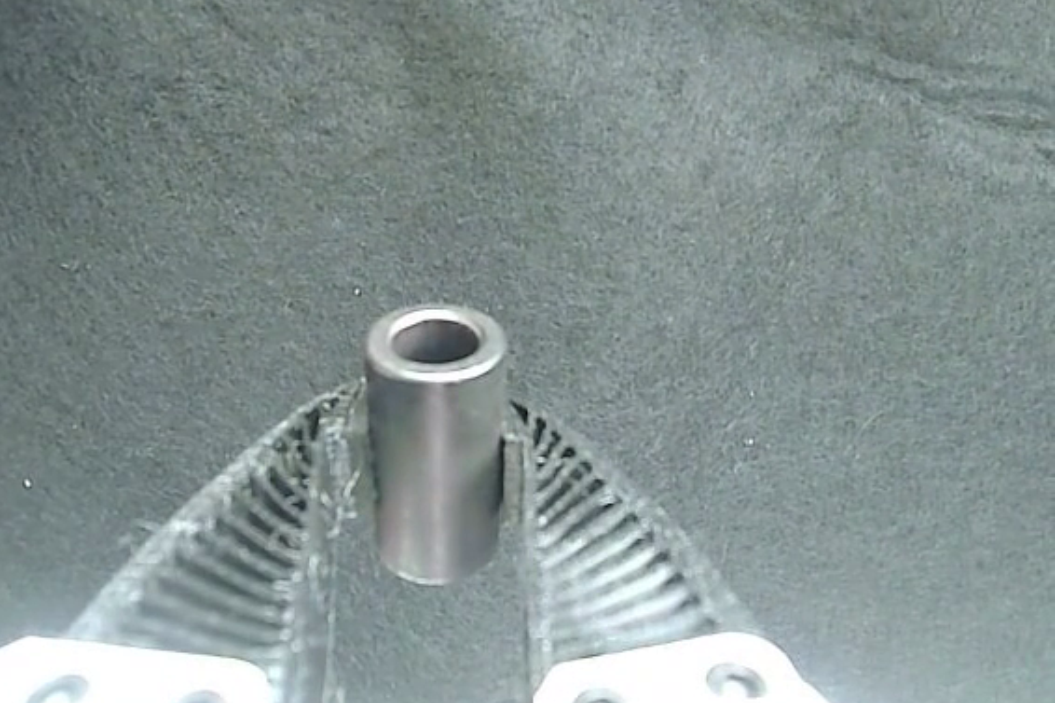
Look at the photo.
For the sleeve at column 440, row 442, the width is 2 centimeters.
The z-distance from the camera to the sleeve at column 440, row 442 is 11 centimeters.
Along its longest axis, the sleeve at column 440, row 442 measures 4 centimeters.
